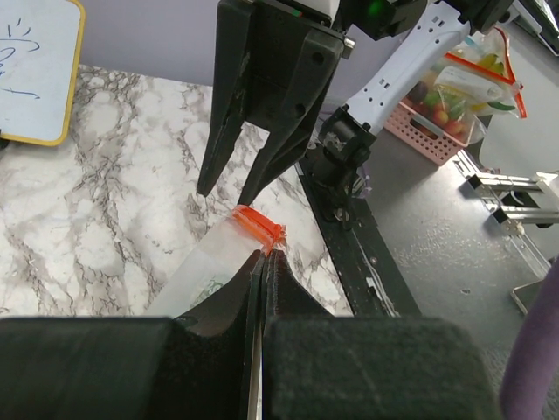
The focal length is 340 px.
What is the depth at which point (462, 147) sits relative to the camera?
2.666 ft

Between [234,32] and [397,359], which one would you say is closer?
[397,359]

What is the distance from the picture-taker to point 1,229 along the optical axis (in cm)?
38.9

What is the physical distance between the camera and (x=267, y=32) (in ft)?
0.689

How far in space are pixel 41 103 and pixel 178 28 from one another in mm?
302

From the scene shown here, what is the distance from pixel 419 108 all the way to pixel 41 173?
0.781 m

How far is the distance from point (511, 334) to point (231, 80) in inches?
25.68

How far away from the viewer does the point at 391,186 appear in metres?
0.736

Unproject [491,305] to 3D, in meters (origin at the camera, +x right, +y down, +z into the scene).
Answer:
(0.384, 0.167, 0.624)

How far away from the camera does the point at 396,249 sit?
61.9cm

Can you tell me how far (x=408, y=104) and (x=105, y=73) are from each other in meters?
0.667

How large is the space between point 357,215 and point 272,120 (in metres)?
0.405

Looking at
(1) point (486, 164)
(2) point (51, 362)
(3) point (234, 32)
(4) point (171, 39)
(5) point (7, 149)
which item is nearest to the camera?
(2) point (51, 362)

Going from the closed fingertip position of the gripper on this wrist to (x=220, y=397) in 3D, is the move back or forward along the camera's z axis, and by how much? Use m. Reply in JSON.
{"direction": "back", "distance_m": 0.095}

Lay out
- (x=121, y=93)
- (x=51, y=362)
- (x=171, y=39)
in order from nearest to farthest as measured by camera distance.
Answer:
(x=51, y=362) < (x=121, y=93) < (x=171, y=39)

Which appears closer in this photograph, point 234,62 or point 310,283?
point 234,62

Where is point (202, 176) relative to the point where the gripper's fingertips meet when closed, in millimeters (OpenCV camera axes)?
(-48, -45, 87)

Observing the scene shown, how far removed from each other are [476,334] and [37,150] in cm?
72.9

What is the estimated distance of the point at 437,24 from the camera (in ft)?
1.550

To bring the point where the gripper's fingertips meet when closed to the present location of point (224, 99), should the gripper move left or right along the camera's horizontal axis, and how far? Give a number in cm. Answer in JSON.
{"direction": "left", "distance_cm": 3.1}

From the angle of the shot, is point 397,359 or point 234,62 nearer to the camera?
point 397,359

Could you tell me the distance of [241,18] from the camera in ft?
0.640

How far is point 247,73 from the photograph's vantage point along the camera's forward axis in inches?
8.97

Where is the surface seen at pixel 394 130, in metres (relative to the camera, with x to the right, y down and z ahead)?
(0.285, -0.214, 0.872)

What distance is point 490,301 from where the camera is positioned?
0.632m

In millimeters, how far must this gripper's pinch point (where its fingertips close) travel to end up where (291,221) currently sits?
420

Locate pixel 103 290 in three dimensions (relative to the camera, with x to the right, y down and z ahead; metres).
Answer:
(-0.206, 0.087, 0.391)
